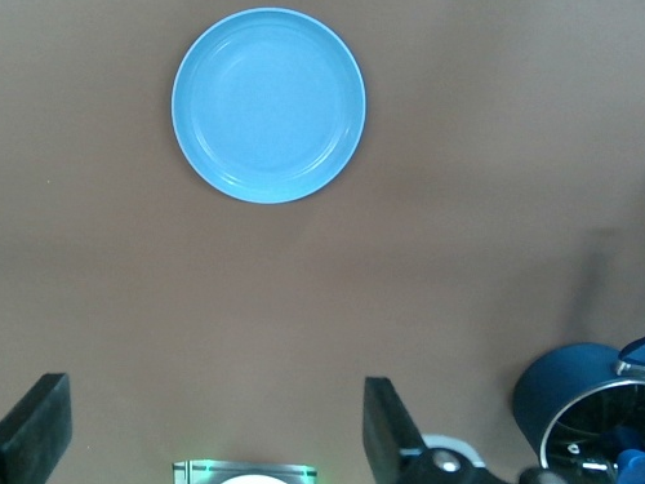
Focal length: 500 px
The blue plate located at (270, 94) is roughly 8 inches across.
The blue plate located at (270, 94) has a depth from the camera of 21 inches.
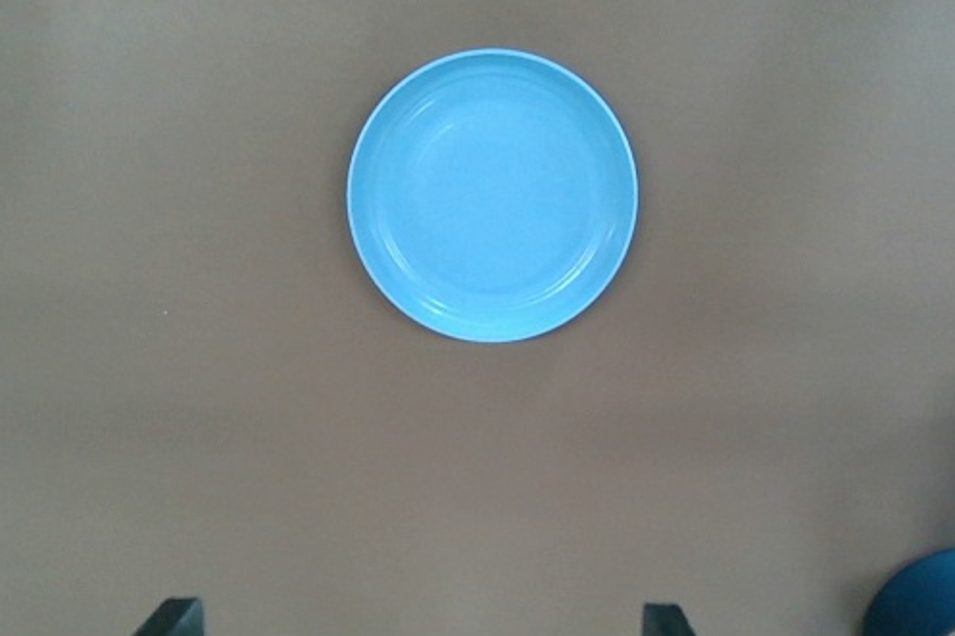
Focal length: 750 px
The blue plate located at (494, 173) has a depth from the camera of 21 inches.
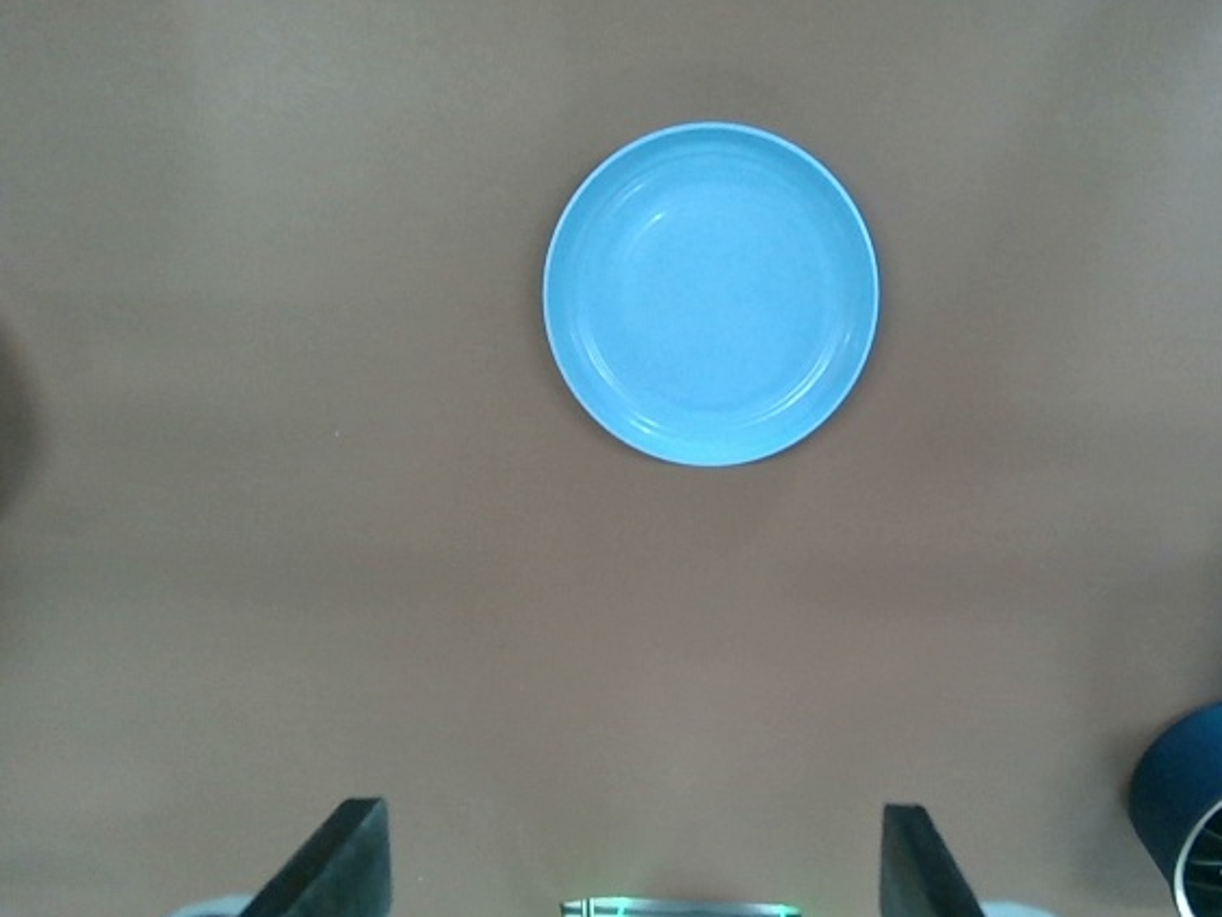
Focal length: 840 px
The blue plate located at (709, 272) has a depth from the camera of 20 inches.
